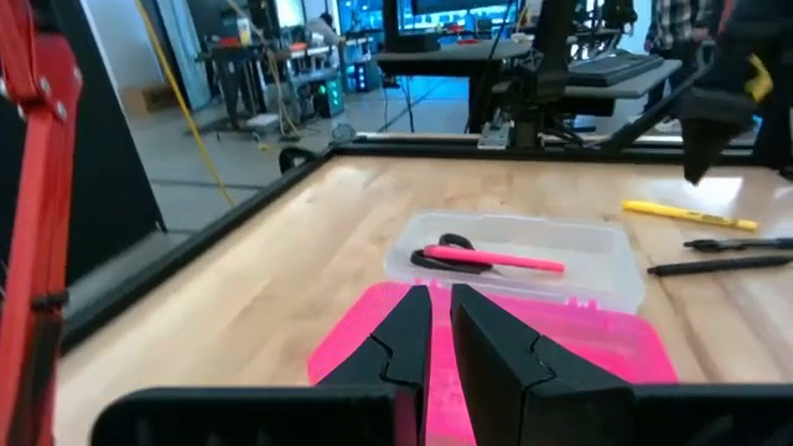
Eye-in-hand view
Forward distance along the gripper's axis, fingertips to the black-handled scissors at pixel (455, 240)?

309 mm.

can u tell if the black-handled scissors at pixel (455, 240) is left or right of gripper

Right.

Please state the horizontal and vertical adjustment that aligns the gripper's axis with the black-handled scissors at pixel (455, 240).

Right by 49 mm, down by 107 mm.

